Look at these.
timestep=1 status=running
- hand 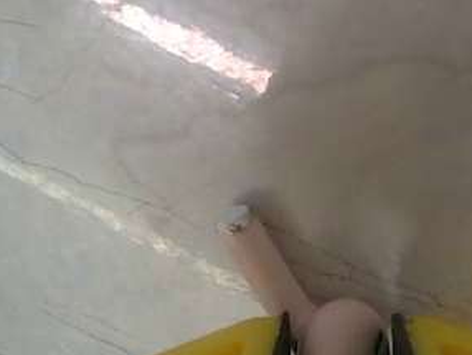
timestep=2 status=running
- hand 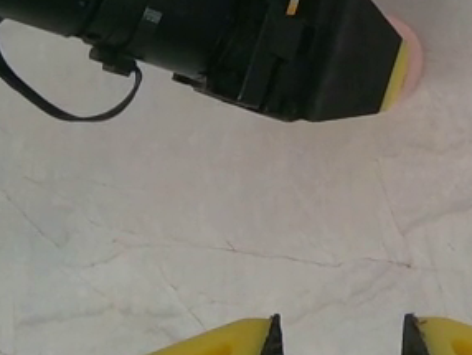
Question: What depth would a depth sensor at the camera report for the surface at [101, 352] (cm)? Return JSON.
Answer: {"estimate_cm": 38.4}

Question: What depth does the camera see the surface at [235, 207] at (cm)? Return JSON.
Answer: {"estimate_cm": 37.1}

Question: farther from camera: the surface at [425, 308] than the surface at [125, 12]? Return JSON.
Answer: {"estimate": true}

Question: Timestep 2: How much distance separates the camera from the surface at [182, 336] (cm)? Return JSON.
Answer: {"estimate_cm": 36.6}

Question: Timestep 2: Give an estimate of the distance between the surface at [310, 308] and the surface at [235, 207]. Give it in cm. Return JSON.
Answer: {"estimate_cm": 7.1}

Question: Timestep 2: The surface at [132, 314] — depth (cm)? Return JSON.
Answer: {"estimate_cm": 38.2}

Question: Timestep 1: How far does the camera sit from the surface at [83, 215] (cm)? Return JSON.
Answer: {"estimate_cm": 10.8}

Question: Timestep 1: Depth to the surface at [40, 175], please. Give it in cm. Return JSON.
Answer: {"estimate_cm": 10.7}

